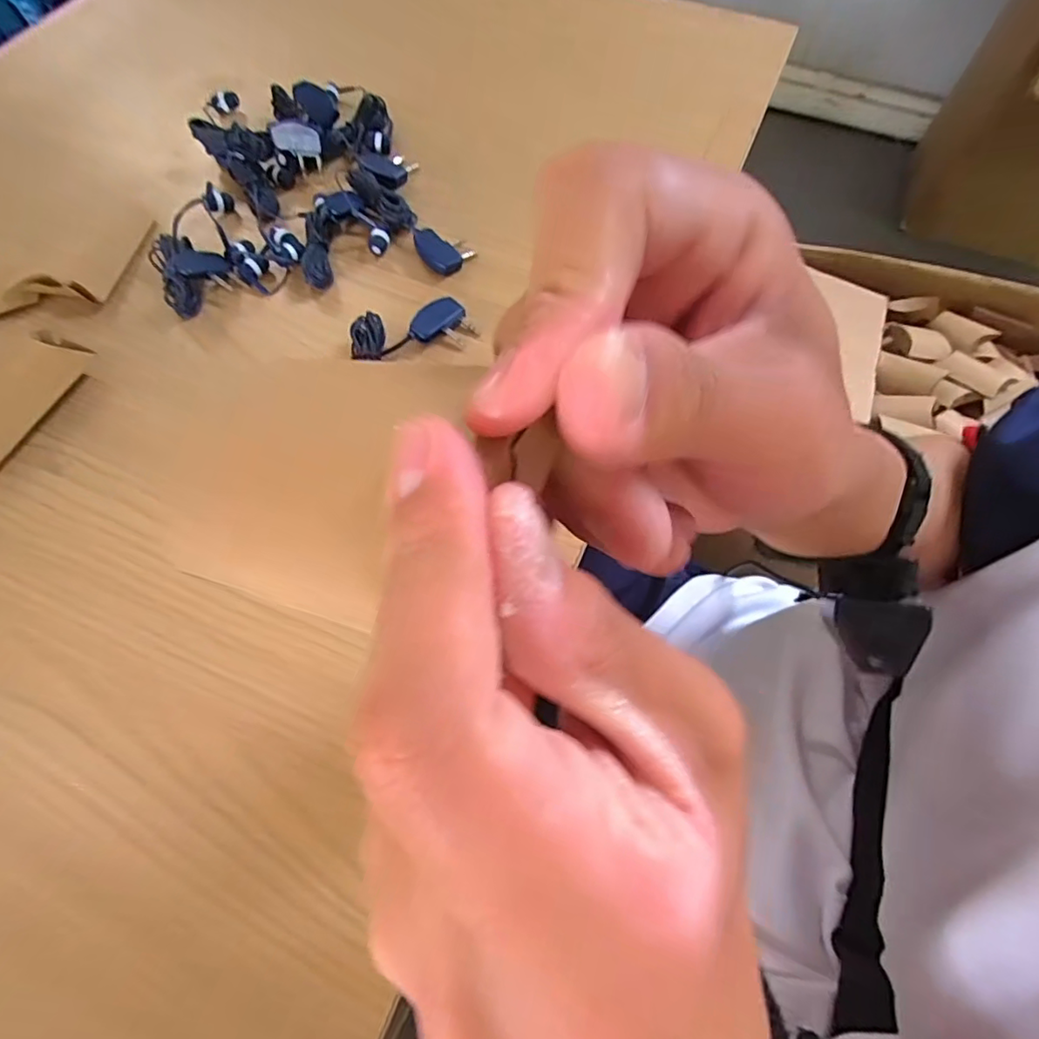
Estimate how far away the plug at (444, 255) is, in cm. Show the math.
Edge pixels: (414, 228), (473, 259)
Real span: about 4.2 cm
Span in pixels = sqrt((473 - 414)^2 + (259 - 228)^2) = 67 px
Focal length: about 550 px
Depth = focal length * real span / span in pixels = 550 * 4.2 / 67 = 34.5 cm
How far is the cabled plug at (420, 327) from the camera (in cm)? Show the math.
Edge pixels: (350, 343), (466, 313)
Real span: about 7.0 cm
Span in pixels = sqrt((466 - 350)^2 + (343 - 313)^2) = 120 px
Depth = focal length * real span / span in pixels = 550 * 7.0 / 120 = 32.1 cm
